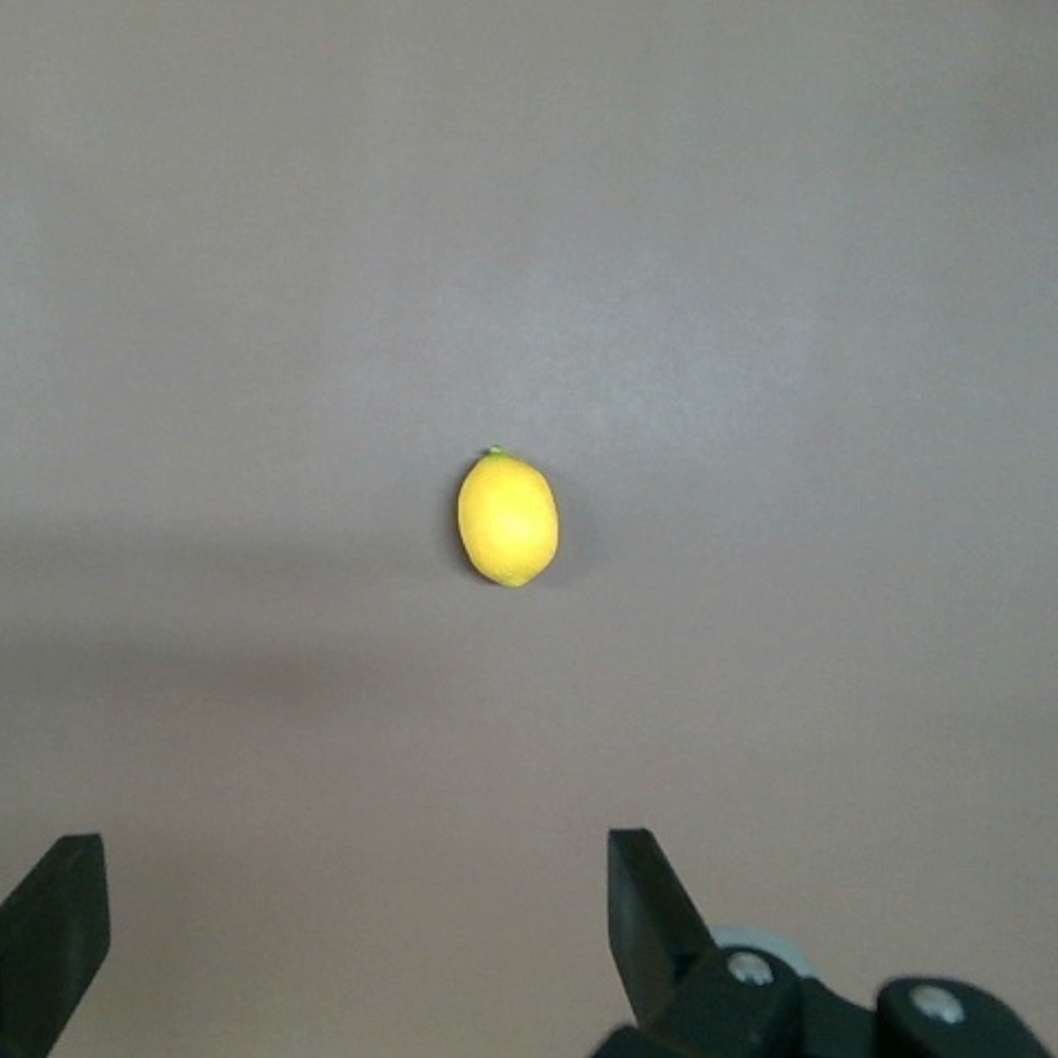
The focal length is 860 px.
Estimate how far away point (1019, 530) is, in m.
0.588
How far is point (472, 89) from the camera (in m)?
0.564
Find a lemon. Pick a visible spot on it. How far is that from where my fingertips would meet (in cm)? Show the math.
Where the fingertips would meet: at (359, 843), depth ≈ 16.4 cm
Lemon: at (505, 494), depth ≈ 54.4 cm
Ahead = object depth − fingertip depth = 54.4 − 16.4 = 38.0 cm
Right of the fingertips ≈ 6.8 cm
Down from the fingertips ≈ -8.4 cm
Total distance = √(ahead² + right² + down²) = √(38.0² + 6.8² + (-8.4)²) = 39.5 cm
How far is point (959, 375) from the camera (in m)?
0.577
